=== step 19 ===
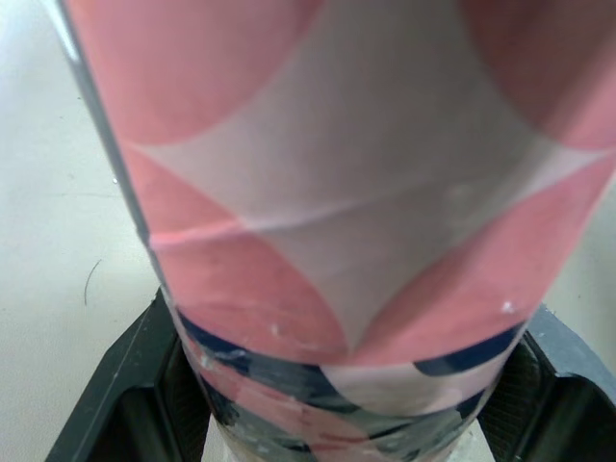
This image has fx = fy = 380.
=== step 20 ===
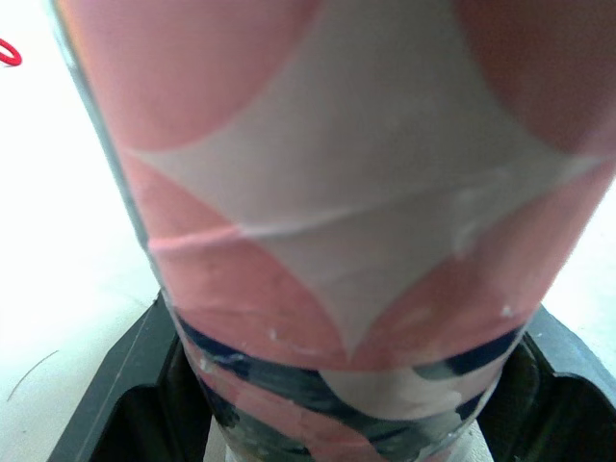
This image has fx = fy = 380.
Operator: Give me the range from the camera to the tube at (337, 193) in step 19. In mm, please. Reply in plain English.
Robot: It's 46 millimeters away.
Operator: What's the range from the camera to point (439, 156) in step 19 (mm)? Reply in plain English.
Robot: The depth is 46 millimeters.
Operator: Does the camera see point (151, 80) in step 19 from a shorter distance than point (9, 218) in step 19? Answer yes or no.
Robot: Yes
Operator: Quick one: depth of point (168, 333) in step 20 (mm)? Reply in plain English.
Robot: Looks like 67 millimeters.
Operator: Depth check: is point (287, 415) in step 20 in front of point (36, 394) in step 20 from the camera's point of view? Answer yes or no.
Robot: Yes
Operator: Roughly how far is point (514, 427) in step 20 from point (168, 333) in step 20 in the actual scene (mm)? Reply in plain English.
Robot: My estimate is 63 millimeters.
